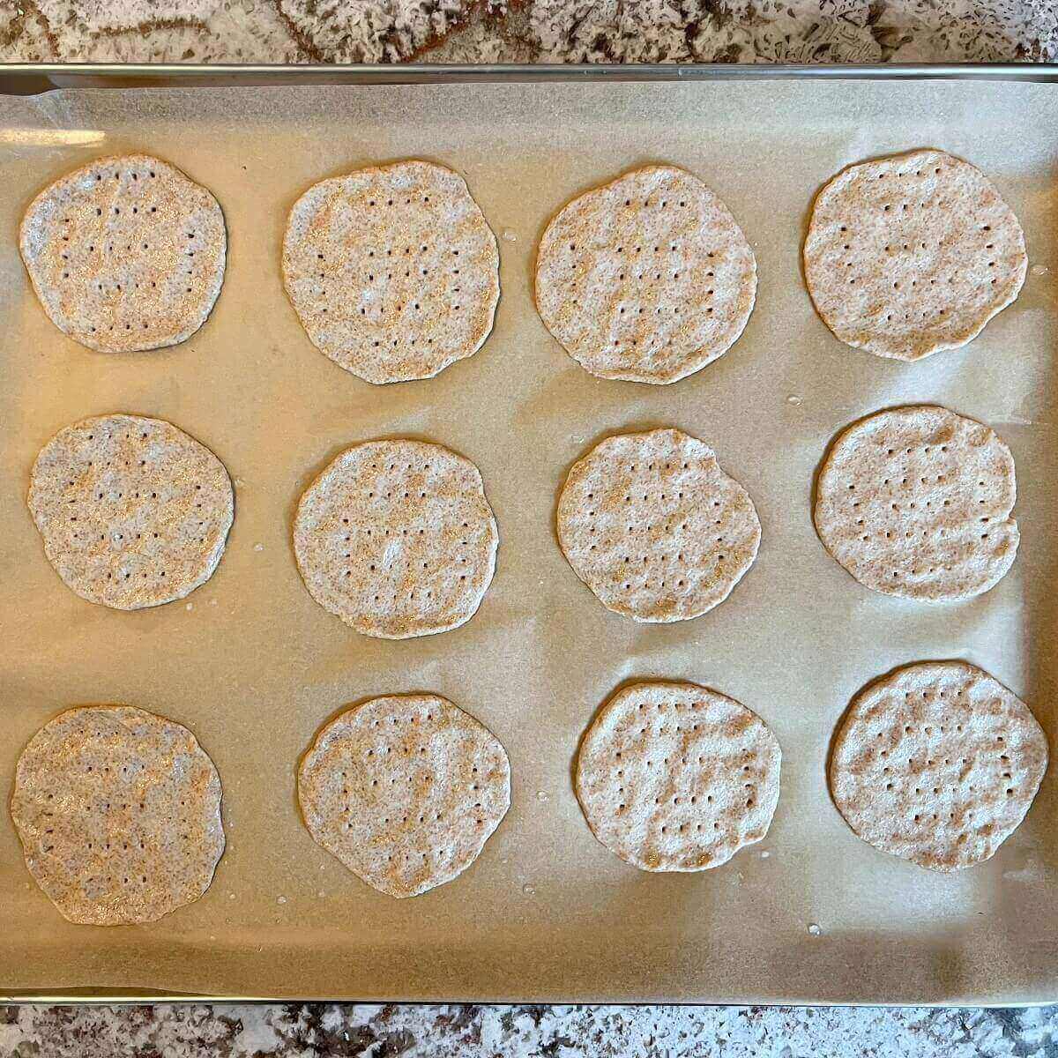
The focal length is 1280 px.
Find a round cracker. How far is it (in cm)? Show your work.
Location: (646, 277)
Edge pixels: (536, 305), (750, 249)
Span in the image = √((750 − 536)² + (305 − 249)²) = 221 px
Physical span ≈ 7.8 cm
Depth = focal length × physical span ÷ span in the image = 1280 × 7.8 ÷ 221 = 45.2 cm
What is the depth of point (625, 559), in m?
0.452
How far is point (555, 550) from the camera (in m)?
0.455
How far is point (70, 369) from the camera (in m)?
0.456
